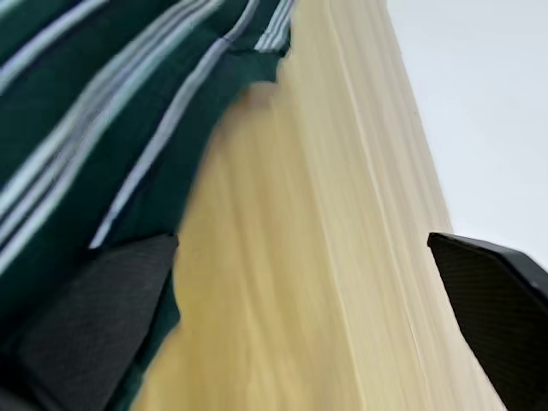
Point (25, 242) is at a depth of 7.8cm.
From the lens, point (196, 341) is about 10.7cm away.
Of point (273, 154) and point (268, 284), the more remote from the camera is point (273, 154).
The direct distance between point (108, 381) and point (273, 154) works out to 15.2cm.
The photo places point (83, 68) at a depth of 10.0cm.
By my estimate, point (108, 381) is 6.3cm from the camera.
Point (266, 145) sits 17.9cm from the camera.
